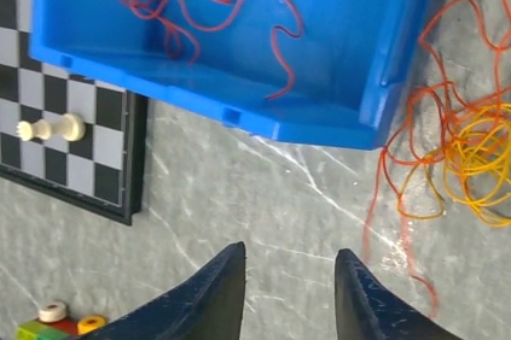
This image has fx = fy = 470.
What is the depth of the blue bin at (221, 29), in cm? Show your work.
Real size ≈ 25.5 cm
Endpoints: (33, 29), (419, 29)
Size in pixels = 419 − 33 = 386 px
Depth = focal length × real size ÷ size in pixels = 470 × 25.5 ÷ 386 = 31.0 cm
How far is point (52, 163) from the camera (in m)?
0.473
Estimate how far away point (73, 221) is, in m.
0.510
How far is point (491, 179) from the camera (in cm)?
31.6
